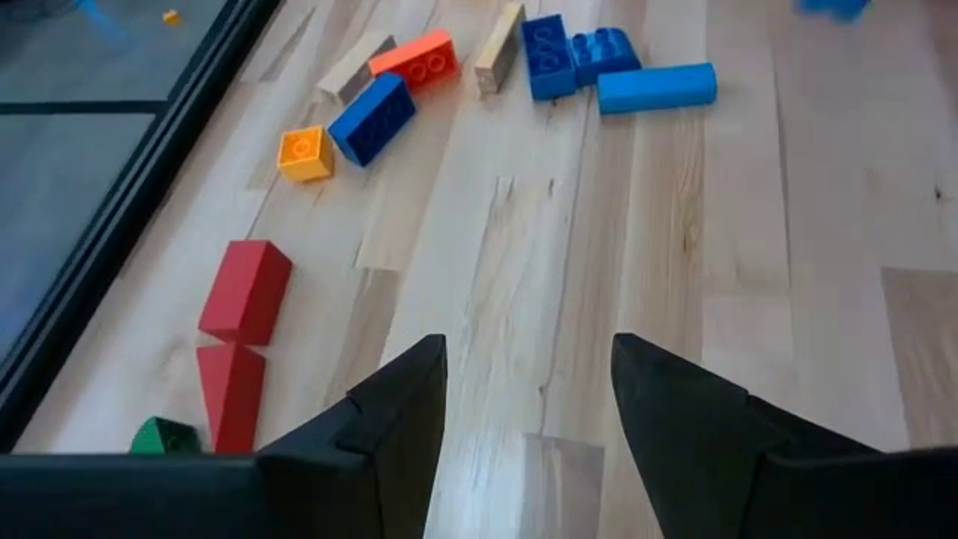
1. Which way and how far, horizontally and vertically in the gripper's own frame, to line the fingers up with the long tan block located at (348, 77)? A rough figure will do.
5 inches left, then 3 inches up
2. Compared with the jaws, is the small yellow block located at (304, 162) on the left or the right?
Left
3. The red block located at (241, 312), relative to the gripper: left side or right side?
Left
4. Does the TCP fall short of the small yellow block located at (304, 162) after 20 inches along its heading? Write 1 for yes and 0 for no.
0
